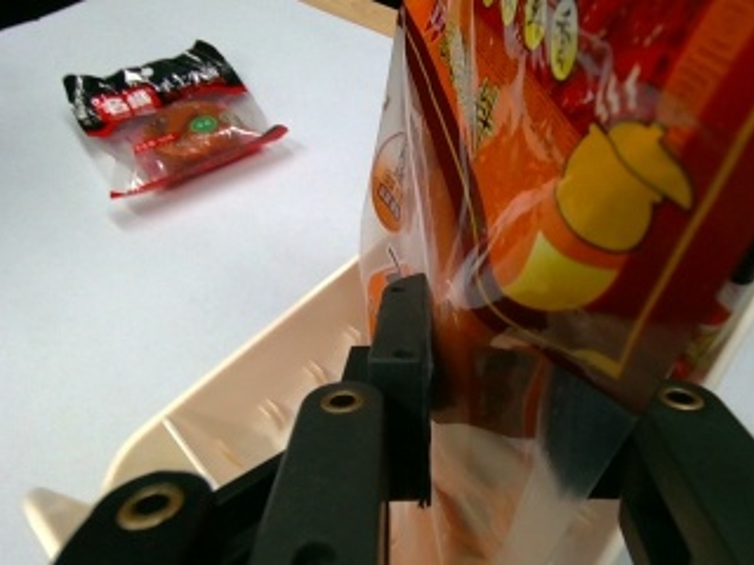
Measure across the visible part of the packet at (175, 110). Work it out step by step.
Physical size ≈ 11.1 cm
Edge pixels: (93, 138), (246, 87)
Size in the image = √((246 - 93)² + (138 - 87)²) = 161 px
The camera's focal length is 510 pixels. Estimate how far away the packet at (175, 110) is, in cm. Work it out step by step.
Depth = focal length × physical size / size in the image = 510 × 11.1 / 161 = 35.2 cm
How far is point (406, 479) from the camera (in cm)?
7.9
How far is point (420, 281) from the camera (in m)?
0.10
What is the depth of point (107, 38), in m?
0.46
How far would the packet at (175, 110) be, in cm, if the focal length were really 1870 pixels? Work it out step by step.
Depth = focal length × physical size / size in the image = 1870 × 11.1 / 161 = 128.9 cm
